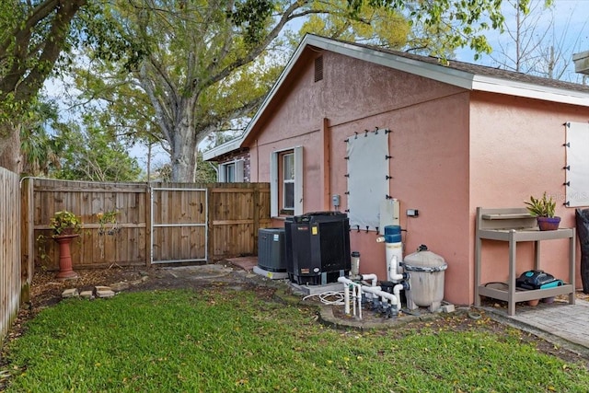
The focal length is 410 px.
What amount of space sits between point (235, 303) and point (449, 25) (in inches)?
193

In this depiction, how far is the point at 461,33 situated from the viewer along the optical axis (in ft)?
17.0

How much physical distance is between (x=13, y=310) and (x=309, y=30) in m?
15.4

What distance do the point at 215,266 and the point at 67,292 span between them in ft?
10.00

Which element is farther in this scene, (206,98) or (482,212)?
(206,98)

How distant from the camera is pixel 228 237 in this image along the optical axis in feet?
29.9

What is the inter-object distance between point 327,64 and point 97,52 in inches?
159

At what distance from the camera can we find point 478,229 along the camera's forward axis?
488cm

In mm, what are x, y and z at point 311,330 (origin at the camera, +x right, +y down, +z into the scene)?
(179, 1411, 4344)

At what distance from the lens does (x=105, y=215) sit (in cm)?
788

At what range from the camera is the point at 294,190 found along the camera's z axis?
28.4ft

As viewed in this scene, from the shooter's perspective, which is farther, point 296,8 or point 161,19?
point 296,8

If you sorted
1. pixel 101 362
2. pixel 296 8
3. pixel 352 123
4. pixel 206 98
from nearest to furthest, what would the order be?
pixel 101 362 < pixel 352 123 < pixel 296 8 < pixel 206 98

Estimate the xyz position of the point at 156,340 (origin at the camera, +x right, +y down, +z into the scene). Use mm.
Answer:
(-1328, 1395, 3992)

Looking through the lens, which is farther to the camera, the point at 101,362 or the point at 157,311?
the point at 157,311

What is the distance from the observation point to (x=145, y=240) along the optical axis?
8.31m

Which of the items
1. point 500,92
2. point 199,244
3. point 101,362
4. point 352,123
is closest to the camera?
point 101,362

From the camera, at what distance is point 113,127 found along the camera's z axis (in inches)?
766

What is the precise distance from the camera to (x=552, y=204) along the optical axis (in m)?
5.13

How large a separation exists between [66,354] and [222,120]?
13.5 meters

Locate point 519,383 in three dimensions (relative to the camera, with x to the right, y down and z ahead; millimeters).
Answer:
(1665, 1383, 3061)

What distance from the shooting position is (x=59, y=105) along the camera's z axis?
13.8 metres

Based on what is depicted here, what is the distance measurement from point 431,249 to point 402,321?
51.1 inches
